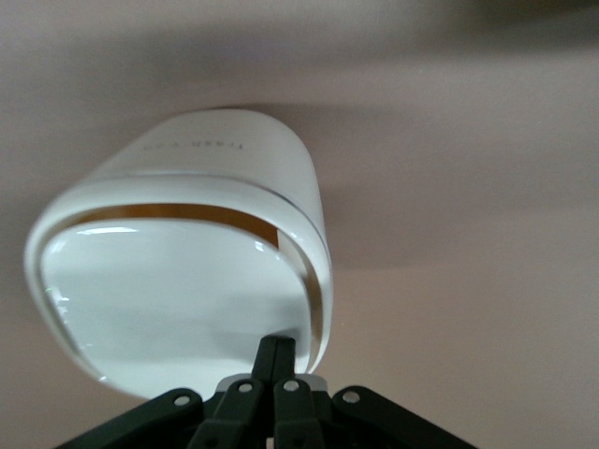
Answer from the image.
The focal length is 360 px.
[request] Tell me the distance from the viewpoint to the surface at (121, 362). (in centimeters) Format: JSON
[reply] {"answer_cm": 17.1}
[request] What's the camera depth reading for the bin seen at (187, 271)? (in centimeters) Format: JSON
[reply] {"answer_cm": 14.1}
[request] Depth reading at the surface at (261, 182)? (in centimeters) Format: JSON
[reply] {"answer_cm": 14.6}
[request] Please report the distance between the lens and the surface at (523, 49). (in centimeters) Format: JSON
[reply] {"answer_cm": 23.4}
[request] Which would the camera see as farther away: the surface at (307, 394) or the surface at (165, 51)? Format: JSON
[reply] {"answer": "surface at (165, 51)"}
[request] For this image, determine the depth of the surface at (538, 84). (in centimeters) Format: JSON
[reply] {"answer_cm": 24.5}
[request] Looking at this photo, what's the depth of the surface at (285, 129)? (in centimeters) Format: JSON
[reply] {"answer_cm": 25.5}
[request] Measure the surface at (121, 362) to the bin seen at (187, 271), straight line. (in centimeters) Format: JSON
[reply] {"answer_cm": 7.0}
